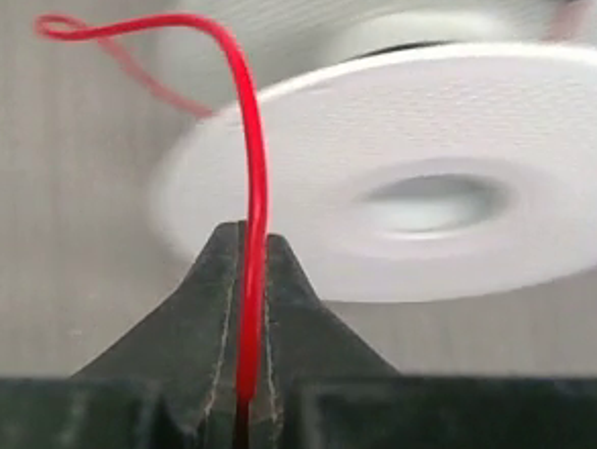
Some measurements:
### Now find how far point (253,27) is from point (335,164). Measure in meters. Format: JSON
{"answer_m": 0.06}

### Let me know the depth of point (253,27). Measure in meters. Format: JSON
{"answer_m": 0.28}

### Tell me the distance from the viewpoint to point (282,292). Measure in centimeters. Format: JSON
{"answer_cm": 11}

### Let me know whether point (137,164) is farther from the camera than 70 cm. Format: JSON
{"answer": false}

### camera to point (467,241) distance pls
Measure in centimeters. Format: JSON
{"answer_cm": 31}

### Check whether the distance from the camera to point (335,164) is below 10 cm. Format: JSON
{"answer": false}

